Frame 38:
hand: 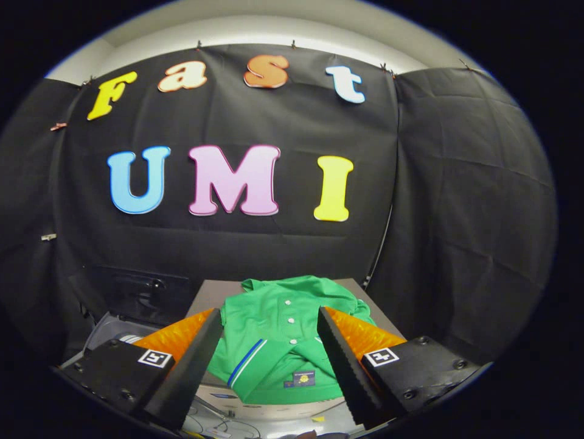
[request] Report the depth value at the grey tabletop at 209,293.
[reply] ~37.0 centimeters
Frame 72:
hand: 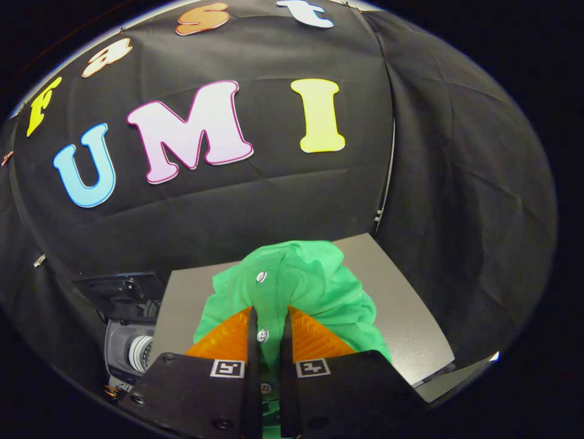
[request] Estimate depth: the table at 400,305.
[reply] ~21.4 centimeters
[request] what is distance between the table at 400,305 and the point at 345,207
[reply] ~58.8 centimeters
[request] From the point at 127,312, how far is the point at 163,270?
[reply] ~35.6 centimeters
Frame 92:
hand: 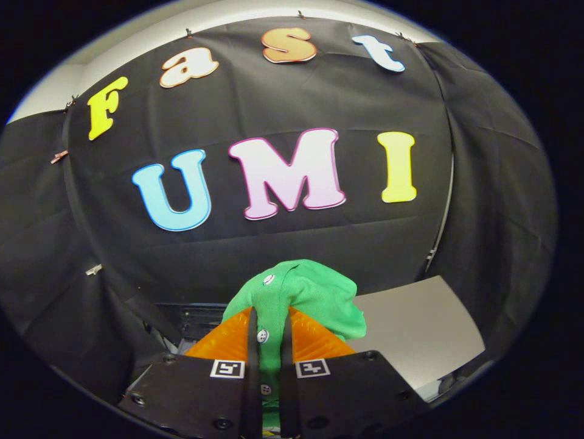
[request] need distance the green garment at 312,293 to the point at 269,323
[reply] ~4.3 centimeters
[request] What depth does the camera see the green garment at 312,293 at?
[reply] ~14.0 centimeters
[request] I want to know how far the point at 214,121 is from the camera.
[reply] ~54.4 centimeters
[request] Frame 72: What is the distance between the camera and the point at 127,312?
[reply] ~34.6 centimeters
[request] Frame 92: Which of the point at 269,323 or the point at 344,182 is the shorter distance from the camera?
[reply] the point at 269,323
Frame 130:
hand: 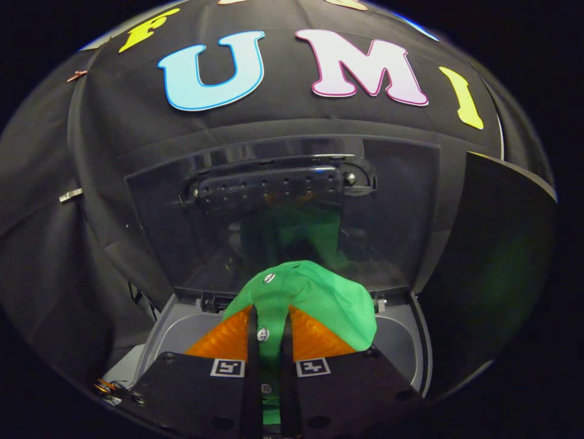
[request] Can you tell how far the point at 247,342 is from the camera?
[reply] ~8.6 centimeters
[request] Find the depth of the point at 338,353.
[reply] ~7.6 centimeters
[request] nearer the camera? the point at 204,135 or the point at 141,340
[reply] the point at 204,135
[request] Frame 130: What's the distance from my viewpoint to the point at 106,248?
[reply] ~56.2 centimeters
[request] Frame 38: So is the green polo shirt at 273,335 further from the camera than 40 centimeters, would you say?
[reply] no
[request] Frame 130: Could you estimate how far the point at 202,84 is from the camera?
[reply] ~36.7 centimeters
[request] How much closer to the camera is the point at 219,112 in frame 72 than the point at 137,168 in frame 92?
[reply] 9.8 centimeters
